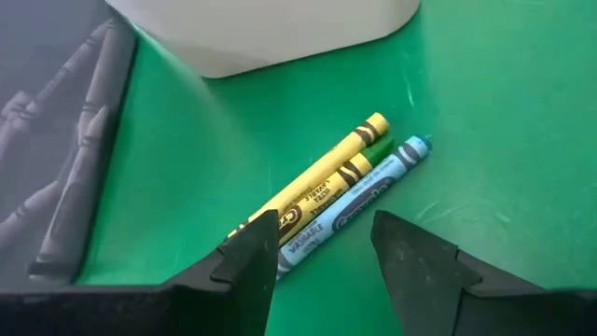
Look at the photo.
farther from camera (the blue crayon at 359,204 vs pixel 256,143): pixel 256,143
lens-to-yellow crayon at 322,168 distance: 11.5 centimeters
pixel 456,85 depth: 11.8 centimeters
